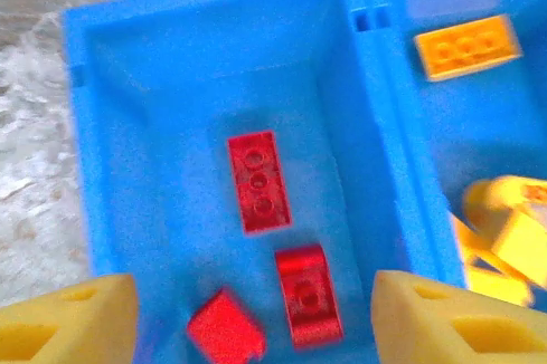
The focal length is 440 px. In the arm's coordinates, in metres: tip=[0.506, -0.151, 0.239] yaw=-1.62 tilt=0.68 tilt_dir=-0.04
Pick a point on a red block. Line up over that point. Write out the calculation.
Red block: at (254, 153)
Spot straight below the gripper: (255, 257)
Error right in the picture ~ 0.000 m
Error up in the picture ~ 0.067 m
Picture right, in the arm's axes = (cos(yaw), sin(yaw)) = (cos(-1.62), sin(-1.62)) = (-0.049, -0.999)
Picture up, in the arm's axes = (-sin(yaw), cos(yaw)) = (0.999, -0.049)
Move = error right * picture right + error up * picture up = 0.000 * (-0.049, -0.999) + 0.067 * (0.999, -0.049) = (0.067, -0.003) m
New position = tip + move = (0.506, -0.151) + (0.067, -0.003) = (0.573, -0.154) m
Length of the move = sqrt(0.067**2 + (-0.003)**2) = 0.067 m
Lined up to begin with (within 0.02 m)? 0.067 >= 0.02, so no
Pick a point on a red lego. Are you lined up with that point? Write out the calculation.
Red lego: at (311, 305)
Spot straight below the gripper: (255, 257)
Error right in the picture ~ 0.035 m
Error up in the picture ~ -0.029 m
Picture right, in the arm's axes = (cos(yaw), sin(yaw)) = (cos(-1.62), sin(-1.62)) = (-0.049, -0.999)
Picture up, in the arm's axes = (-sin(yaw), cos(yaw)) = (0.999, -0.049)
Move = error right * picture right + error up * picture up = 0.035 * (-0.049, -0.999) + (-0.029) * (0.999, -0.049) = (-0.031, -0.034) m
New position = tip + move = (0.506, -0.151) + (-0.031, -0.034) = (0.475, -0.185) m
Length of the move = sqrt((-0.031)**2 + (-0.034)**2) = 0.046 m
Lined up (within 0.02 m)? 0.046 >= 0.02, so no
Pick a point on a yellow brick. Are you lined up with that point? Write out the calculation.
Yellow brick: at (472, 47)
Spot straight below the gripper: (255, 257)
Error right in the picture ~ 0.151 m
Error up in the picture ~ 0.140 m
Picture right, in the arm's axes = (cos(yaw), sin(yaw)) = (cos(-1.62), sin(-1.62)) = (-0.049, -0.999)
Picture up, in the arm's axes = (-sin(yaw), cos(yaw)) = (0.999, -0.049)
Move = error right * picture right + error up * picture up = 0.151 * (-0.049, -0.999) + 0.140 * (0.999, -0.049) = (0.132, -0.158) m
New position = tip + move = (0.506, -0.151) + (0.132, -0.158) = (0.638, -0.309) m
Length of the move = sqrt(0.132**2 + (-0.158)**2) = 0.206 m
Lined up (within 0.02 m)? 0.206 >= 0.02, so no
